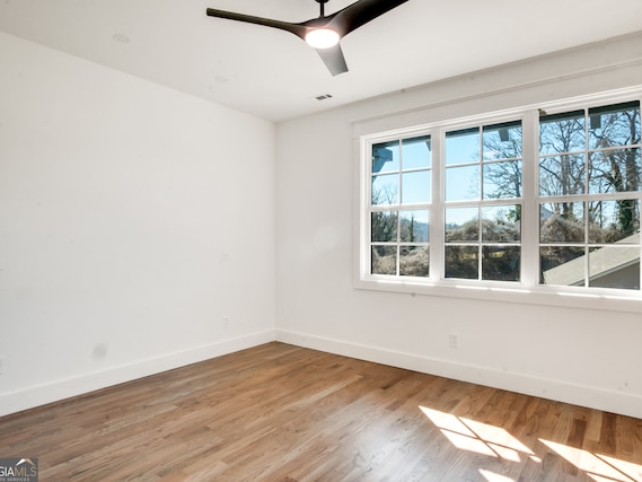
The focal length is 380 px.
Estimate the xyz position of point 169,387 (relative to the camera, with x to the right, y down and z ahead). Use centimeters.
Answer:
(-132, 128, 332)

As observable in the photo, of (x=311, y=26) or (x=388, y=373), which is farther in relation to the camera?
(x=388, y=373)

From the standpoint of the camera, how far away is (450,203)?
3690 mm

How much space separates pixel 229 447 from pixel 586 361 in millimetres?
2706

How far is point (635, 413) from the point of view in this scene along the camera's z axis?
270cm

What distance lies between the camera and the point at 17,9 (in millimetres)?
2548

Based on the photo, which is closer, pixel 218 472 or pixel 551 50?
pixel 218 472

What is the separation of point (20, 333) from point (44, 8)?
2302mm

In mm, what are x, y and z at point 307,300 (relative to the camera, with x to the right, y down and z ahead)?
(-165, 736, 4664)

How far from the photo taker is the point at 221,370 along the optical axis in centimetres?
375

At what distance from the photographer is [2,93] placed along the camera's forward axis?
283cm

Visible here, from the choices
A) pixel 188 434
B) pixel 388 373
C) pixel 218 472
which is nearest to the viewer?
pixel 218 472

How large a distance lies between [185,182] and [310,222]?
1504mm

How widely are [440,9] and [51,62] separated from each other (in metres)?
3.00

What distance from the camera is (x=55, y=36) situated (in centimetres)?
288

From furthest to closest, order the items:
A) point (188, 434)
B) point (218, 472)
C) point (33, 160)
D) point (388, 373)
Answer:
point (388, 373) → point (33, 160) → point (188, 434) → point (218, 472)

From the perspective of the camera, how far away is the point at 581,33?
2749 millimetres

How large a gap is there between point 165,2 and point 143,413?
2.84m

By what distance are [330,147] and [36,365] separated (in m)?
3.45

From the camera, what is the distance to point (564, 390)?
2970 millimetres

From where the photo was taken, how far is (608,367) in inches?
111

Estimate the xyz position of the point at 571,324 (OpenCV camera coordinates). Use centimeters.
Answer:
(200, 66, 298)

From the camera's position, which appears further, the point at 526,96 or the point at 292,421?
the point at 526,96
